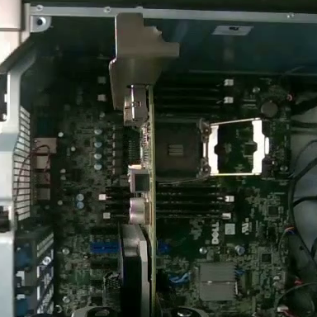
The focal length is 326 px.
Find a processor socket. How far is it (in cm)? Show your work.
Position in the image: (179, 149)
Opposite edges: (178, 124), (178, 177)
Size in the image = 177 − 124 = 53 px
Actual size ≈ 6.4 cm
Depth = focal length × actual size ÷ size in the image = 326 × 6.4 ÷ 53 = 39.4 cm
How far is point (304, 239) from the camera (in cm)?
40.7
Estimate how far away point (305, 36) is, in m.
0.280
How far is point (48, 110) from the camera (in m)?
0.382
